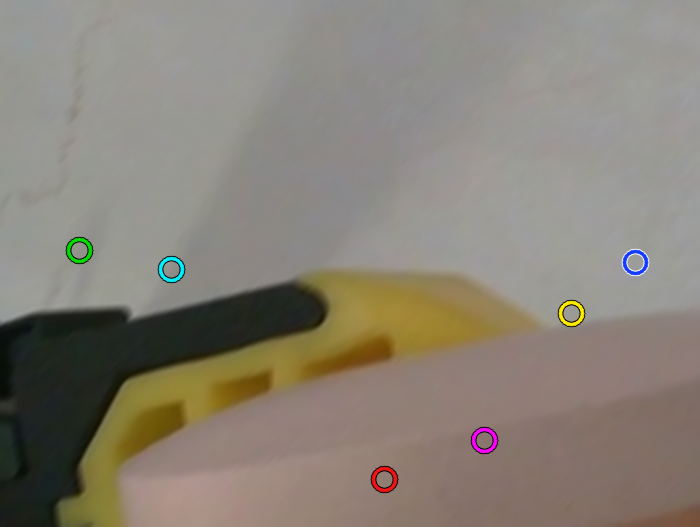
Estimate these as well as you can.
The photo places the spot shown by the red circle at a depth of 0.06 metres.
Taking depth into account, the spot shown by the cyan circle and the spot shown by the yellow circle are 0.21 metres apart.
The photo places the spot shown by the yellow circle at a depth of 0.36 metres.
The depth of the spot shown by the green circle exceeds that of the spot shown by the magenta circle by 0.45 metres.
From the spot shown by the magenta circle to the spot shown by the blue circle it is 0.30 metres.
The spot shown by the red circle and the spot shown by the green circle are 0.48 metres apart.
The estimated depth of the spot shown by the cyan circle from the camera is 0.48 metres.
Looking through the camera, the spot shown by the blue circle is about 0.34 metres away.
